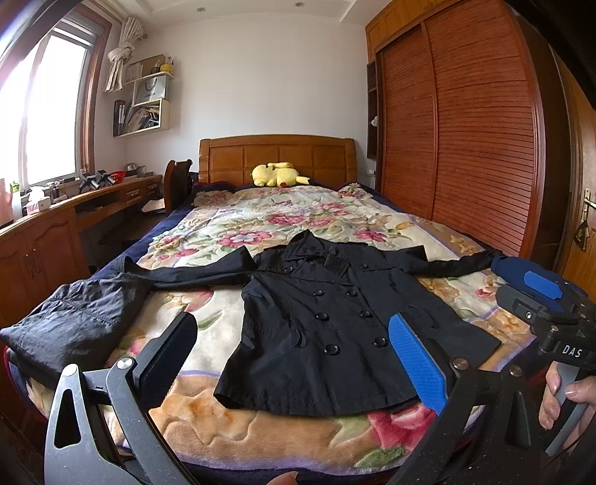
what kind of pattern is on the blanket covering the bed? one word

floral

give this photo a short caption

dark coat laid out on a bed

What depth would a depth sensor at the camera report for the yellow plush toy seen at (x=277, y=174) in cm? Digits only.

178

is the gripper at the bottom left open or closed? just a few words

it's open

